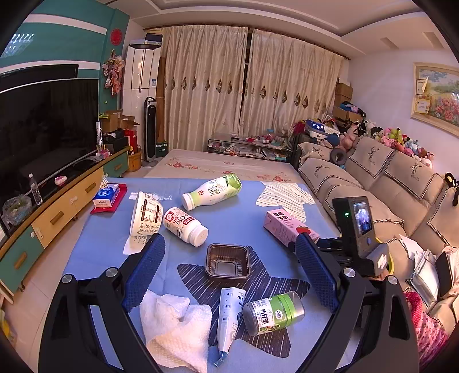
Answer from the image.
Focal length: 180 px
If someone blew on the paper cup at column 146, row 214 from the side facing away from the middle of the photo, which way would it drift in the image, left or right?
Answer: right
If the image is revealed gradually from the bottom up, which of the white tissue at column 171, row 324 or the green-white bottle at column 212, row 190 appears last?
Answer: the green-white bottle
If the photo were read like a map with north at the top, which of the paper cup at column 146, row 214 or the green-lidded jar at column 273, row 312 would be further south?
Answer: the green-lidded jar
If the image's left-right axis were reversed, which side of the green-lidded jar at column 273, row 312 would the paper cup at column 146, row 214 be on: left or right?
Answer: right
